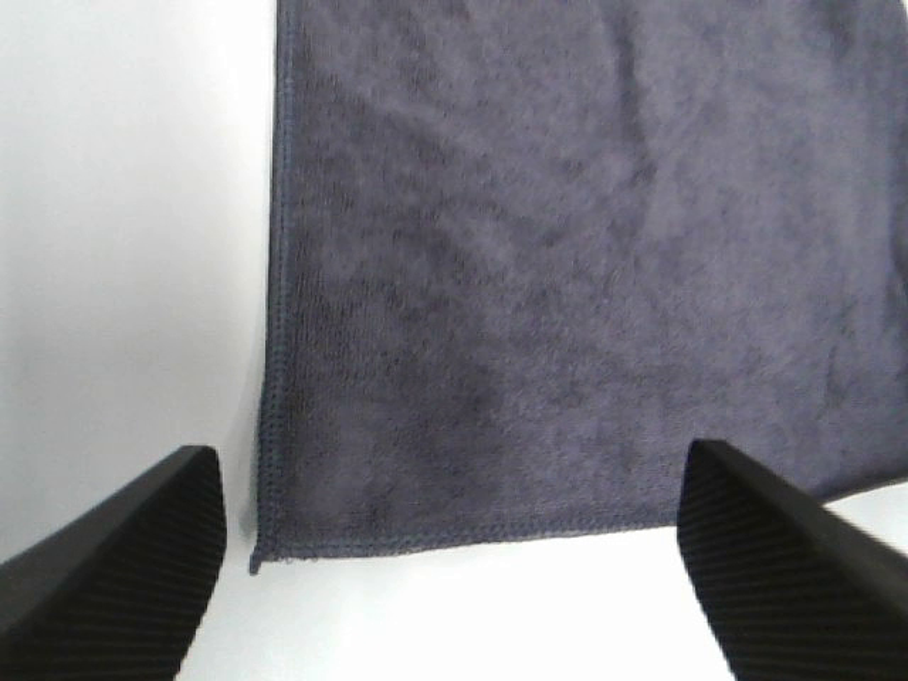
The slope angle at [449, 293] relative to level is 2 degrees.
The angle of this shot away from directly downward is 30 degrees.
